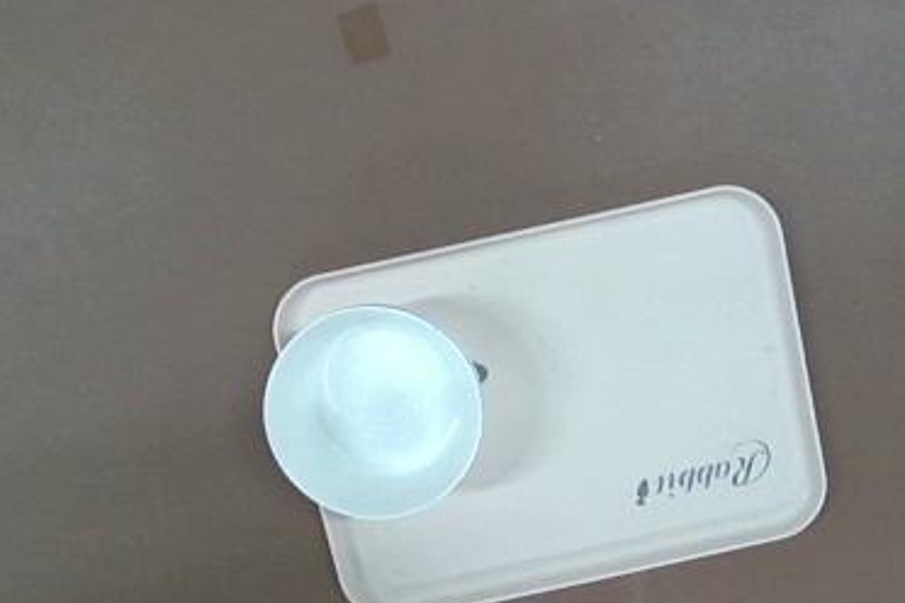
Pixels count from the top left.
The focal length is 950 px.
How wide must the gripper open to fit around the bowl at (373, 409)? About 12.0 cm.
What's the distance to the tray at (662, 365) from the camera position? 57.0 cm.
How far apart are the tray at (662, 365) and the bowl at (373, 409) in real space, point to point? ~17.4 cm
